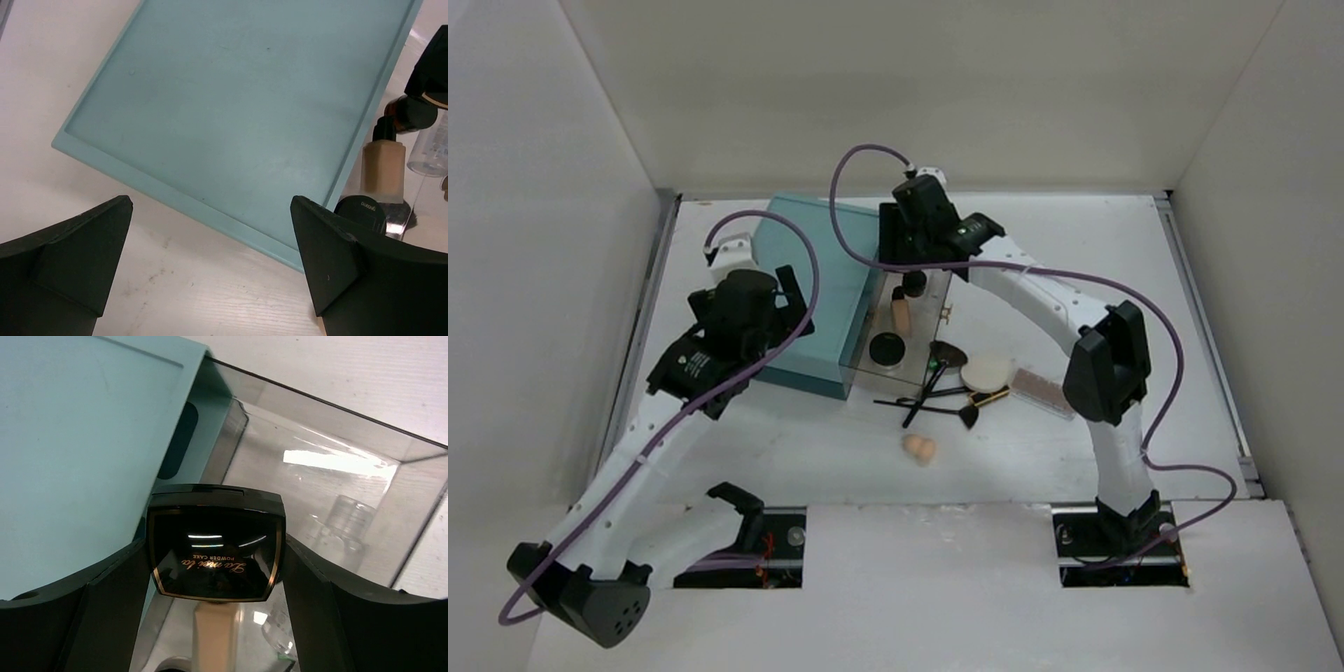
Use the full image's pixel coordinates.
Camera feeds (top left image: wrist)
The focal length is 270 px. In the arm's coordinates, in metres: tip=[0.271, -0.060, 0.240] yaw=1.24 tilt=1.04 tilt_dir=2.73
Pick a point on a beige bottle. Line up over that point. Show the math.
Beige bottle: pixel (383, 166)
Spot straight below the gripper: (205, 205)
Error right in the picture ≈ 0.198 m
Error up in the picture ≈ 0.043 m
Picture right, in the arm's axes = (cos(yaw), sin(yaw)) = (cos(1.24), sin(1.24)) = (0.325, 0.946)
Picture up, in the arm's axes = (-sin(yaw), cos(yaw)) = (-0.946, 0.325)
Move = error right · picture right + error up · picture up = 0.198 · (0.325, 0.946) + 0.043 · (-0.946, 0.325) = (0.024, 0.201) m
New position = tip + move = (0.271, -0.060) + (0.024, 0.201) = (0.295, 0.141) m
Distance to move = √(0.024² + 0.201²) = 0.202 m
Lined up already (within 0.02 m)? 0.202 ≥ 0.02, so no
